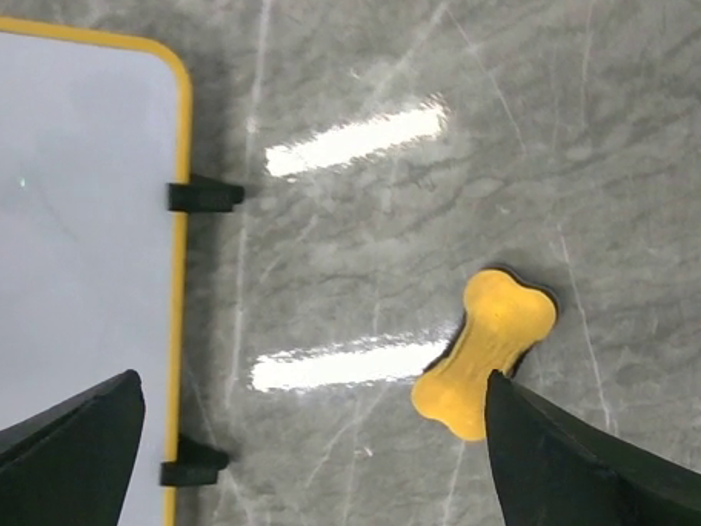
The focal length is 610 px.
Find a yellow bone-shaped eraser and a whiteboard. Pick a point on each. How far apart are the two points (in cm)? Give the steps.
Yellow bone-shaped eraser: pixel (509, 312), depth: about 24.1 cm
Whiteboard: pixel (6, 239), depth: about 26.7 cm
Gap across the image: about 21.8 cm
Depth gap = 26.7 - 24.1 = 2.6 cm
Distance = sqrt(gap across the image^2 + depth gap^2) = sqrt(21.8^2 + 2.6^2) = 22.0 cm
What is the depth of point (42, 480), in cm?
10.1
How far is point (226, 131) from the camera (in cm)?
29.7
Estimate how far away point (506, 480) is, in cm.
13.0
